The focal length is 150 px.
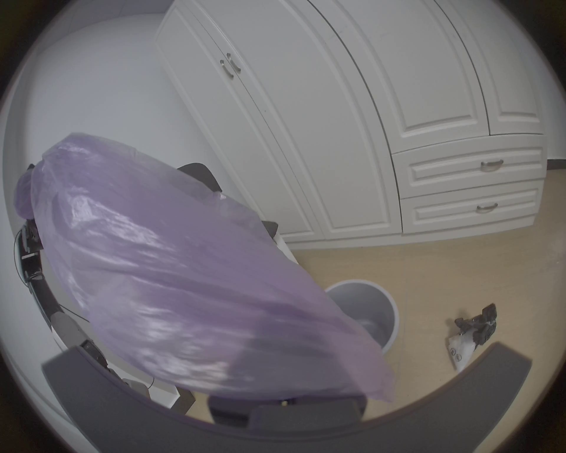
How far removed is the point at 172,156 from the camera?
70.1cm

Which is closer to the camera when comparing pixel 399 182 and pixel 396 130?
pixel 396 130

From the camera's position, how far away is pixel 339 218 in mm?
722

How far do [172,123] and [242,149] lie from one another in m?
0.482

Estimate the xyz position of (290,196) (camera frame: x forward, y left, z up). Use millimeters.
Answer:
(769, -36, 158)

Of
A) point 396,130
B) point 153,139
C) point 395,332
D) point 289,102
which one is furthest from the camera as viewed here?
point 153,139

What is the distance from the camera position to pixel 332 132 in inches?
19.11

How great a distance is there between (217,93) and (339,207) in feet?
2.618

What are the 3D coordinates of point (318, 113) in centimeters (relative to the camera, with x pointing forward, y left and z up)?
(45.8, -12.6, 40.6)

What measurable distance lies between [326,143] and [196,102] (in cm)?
73.4

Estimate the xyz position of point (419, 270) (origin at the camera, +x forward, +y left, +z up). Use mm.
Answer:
(493, -571, -179)

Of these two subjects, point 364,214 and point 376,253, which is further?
point 376,253

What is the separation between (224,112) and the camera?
0.600 m

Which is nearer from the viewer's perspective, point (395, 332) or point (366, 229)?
point (395, 332)

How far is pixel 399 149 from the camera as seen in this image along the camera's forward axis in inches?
16.04

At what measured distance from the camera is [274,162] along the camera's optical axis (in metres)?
0.677

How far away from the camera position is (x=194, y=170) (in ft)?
2.038

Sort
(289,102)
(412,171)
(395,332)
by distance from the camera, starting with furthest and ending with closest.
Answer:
(289,102) → (412,171) → (395,332)

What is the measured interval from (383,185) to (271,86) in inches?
22.80

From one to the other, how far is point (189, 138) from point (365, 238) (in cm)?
114.0

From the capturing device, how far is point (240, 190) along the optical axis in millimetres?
902

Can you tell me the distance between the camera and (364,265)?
2.226 feet

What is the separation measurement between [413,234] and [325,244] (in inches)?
18.77
